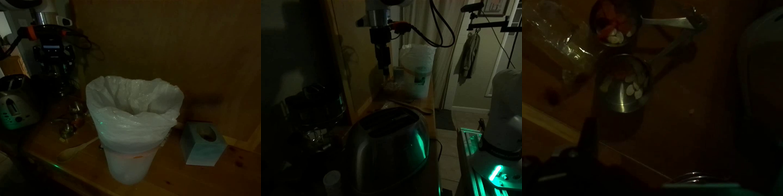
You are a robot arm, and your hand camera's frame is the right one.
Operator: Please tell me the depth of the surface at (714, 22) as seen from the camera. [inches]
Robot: 15.8 inches.
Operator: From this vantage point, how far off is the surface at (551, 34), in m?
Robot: 0.358 metres.
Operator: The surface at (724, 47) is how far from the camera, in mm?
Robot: 411 millimetres.
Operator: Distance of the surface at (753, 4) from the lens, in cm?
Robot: 39.9 centimetres.
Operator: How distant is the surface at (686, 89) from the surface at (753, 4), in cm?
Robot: 15.2 centimetres.
